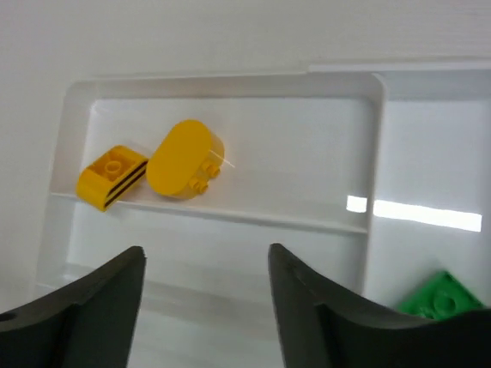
Printed on a clear overhead transparency and flipped over, which side of the green studded plastic brick near (x=442, y=298) would the yellow studded plastic brick near (x=119, y=169) show up on, right or left?
a. left
b. right
Answer: b
Sweeping your eyes across from the left edge, would the green studded plastic brick near (x=442, y=298) be seen before or after the midpoint?
a. after
b. before
Answer: a
Taking the top-left corner as the origin, which would have the minimum y pixel coordinate, the green studded plastic brick near (x=442, y=298) or the yellow studded plastic brick near (x=119, y=169)?
a. the yellow studded plastic brick
b. the green studded plastic brick
Answer: a
To tap the yellow studded plastic brick near (x=119, y=169) on the edge farthest from the gripper, which edge should the gripper aim for, left or right as seen by the camera?
a. right
b. left
Answer: b
Viewed upside down, would the yellow studded plastic brick near (x=119, y=169) look lower in the photo than the green studded plastic brick near (x=442, y=298)?
a. yes
b. no
Answer: a
